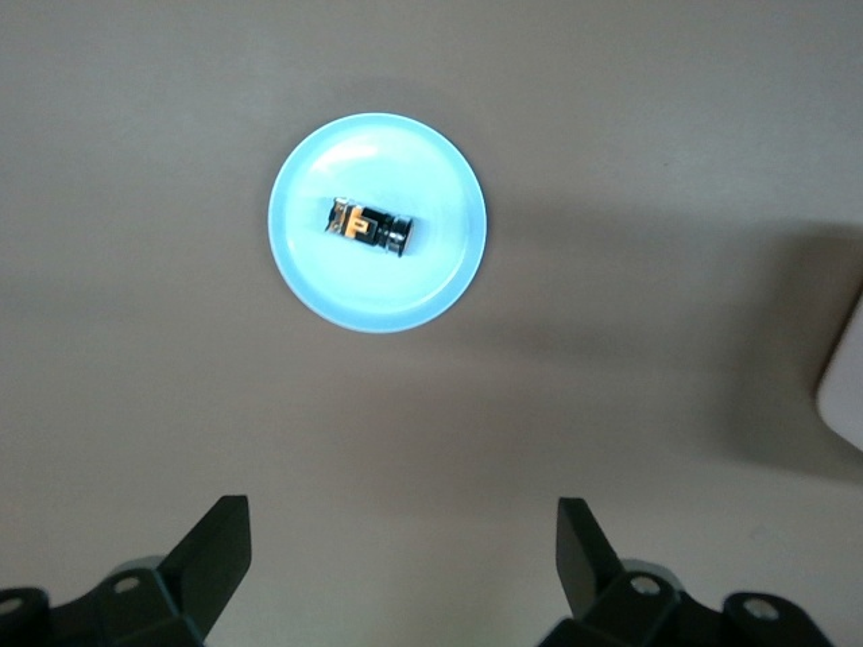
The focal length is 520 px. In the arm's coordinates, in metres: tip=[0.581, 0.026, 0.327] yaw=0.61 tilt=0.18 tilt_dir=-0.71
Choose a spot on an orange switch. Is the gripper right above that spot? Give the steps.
Orange switch: at (368, 225)
Going straight down, the gripper lands at: (407, 306)
Offset right in the image ≈ -0.029 m
Offset up in the image ≈ 0.077 m
Image right, in the arm's axes = (cos(yaw), sin(yaw)) = (cos(0.61), sin(0.61)) = (0.820, 0.573)
Image up, in the arm's axes = (-sin(yaw), cos(yaw)) = (-0.573, 0.820)
Move = offset right × image right + offset up × image up = -0.029 × (0.820, 0.573) + 0.077 × (-0.573, 0.820) = (-0.068, 0.047) m
Target = tip + move = (0.581, 0.026) + (-0.068, 0.047) = (0.513, 0.073) m
Length of the move = √((-0.068)² + 0.047²) = 0.083 m
Lined up (within 0.02 m)? 0.083 ≥ 0.02, so no
